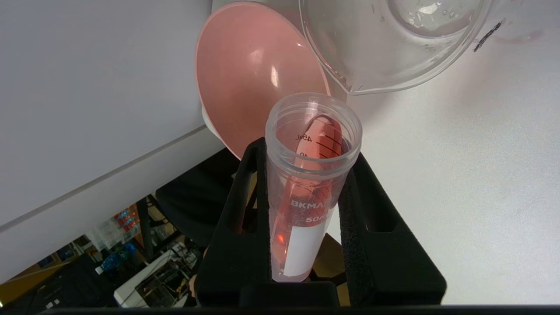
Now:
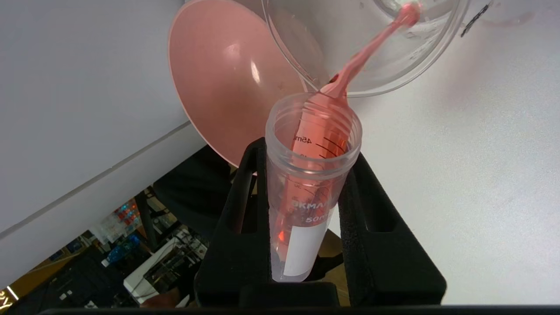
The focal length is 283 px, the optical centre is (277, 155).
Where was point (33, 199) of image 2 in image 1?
[49, 189]
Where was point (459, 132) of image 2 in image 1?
[470, 142]
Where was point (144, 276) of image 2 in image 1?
[136, 288]
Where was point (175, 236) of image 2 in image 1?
[170, 249]
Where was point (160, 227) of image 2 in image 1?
[155, 239]
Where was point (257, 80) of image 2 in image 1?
[276, 86]
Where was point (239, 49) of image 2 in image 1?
[262, 55]
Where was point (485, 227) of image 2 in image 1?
[493, 239]
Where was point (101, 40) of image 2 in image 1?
[133, 40]
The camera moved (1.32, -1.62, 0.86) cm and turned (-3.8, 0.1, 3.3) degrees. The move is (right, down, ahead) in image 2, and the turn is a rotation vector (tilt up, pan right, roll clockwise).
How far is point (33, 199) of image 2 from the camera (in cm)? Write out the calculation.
Match in image 1: (49, 189)
Lens distortion: small
Corrected for the turn = (49, 189) rotated by (3.8, -0.1, -3.3) degrees = (52, 183)
Shift in x = 52 − 33 = 19 px
Pixels from centre = 52 − 277 = -225 px
Depth = (focal length × move right − pixels from centre × move ahead) ÷ shift = (283 × 1.32 − (-225) × 0.86) ÷ 19 = (373.56 − (-193.5)) ÷ 19 = 567.06 ÷ 19 = 29.8 cm
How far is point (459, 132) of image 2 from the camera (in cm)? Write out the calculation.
Match in image 1: (470, 142)
Lens distortion: small
Corrected for the turn = (470, 142) rotated by (3.8, -0.1, -3.3) degrees = (469, 112)
Shift in y = 112 − 132 = -20 px
Pixels from centre = 112 − 155 = -43 px
Depth = (focal length × move down − pixels from centre × move ahead) ÷ shift = (283 × (-1.62) − (-43) × 0.86) ÷ (-20) = (-458.46 − (-36.98)) ÷ (-20) = -421.48 ÷ (-20) = 21.1 cm
